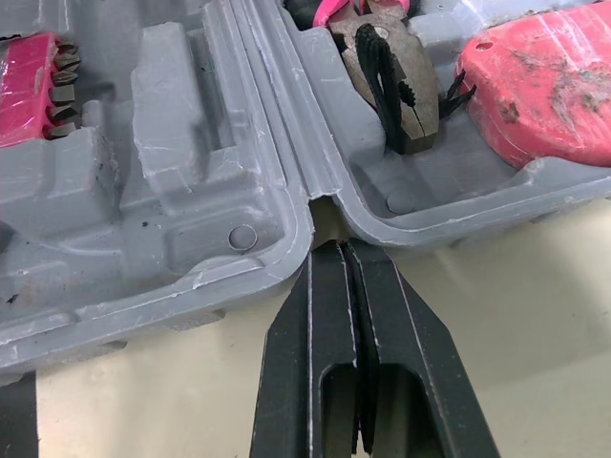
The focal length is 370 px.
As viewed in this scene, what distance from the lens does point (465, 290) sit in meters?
0.102

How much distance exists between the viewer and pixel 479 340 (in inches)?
3.82

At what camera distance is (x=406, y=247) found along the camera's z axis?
0.276 ft

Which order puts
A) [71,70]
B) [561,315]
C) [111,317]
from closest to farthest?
[111,317] < [561,315] < [71,70]

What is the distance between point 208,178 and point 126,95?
0.052m

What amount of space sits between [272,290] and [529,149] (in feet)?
0.259

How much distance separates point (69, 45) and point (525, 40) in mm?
150

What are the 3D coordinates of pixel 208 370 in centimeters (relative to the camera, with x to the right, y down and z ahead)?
(-2.5, 3.7, 9.6)

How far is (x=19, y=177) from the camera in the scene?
97 millimetres

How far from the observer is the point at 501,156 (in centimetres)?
10.9

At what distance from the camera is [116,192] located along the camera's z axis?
0.351 ft

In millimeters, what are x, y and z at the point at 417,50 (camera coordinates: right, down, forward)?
(36, -56, 118)

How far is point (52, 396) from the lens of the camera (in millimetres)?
95

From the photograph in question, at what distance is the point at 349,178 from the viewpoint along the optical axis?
0.089 m

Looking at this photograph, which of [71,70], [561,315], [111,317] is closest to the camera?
[111,317]

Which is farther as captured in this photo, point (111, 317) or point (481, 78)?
point (481, 78)

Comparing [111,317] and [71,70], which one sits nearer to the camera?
[111,317]

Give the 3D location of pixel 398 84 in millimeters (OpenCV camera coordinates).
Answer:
(28, -43, 111)

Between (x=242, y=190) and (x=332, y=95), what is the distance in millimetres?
38

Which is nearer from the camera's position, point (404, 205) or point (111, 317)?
point (111, 317)

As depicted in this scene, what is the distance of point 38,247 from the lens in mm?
104

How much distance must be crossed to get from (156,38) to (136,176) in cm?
5.0

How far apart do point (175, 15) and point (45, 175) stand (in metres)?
0.082
